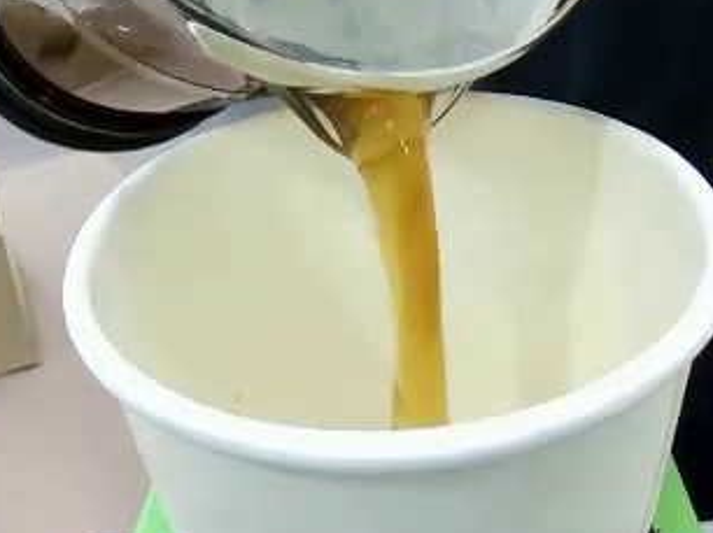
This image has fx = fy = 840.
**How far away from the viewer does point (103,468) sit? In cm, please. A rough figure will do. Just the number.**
43

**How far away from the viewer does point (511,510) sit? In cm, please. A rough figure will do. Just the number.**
8

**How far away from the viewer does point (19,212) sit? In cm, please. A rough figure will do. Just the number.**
72

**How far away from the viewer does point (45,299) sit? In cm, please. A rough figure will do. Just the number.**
59

